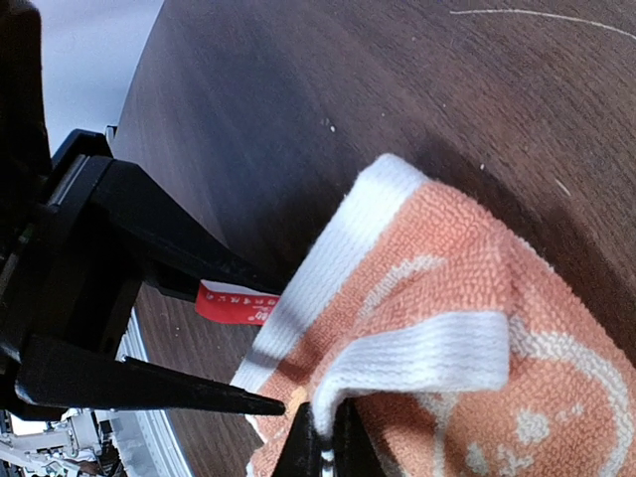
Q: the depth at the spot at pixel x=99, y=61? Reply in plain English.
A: Seen from the camera, the spot at pixel x=99, y=61 lies at a depth of 33.0 cm.
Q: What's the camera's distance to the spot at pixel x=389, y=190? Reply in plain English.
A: The range from the camera to the spot at pixel x=389, y=190 is 7.9 cm.
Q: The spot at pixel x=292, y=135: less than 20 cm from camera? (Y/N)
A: Y.
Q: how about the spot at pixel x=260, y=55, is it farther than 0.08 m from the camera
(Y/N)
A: Y.
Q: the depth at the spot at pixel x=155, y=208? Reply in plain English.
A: The spot at pixel x=155, y=208 sits 9.4 cm from the camera.
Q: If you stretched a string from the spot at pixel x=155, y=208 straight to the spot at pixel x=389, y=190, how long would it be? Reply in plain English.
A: Between the spot at pixel x=155, y=208 and the spot at pixel x=389, y=190, the distance is 6.8 cm.
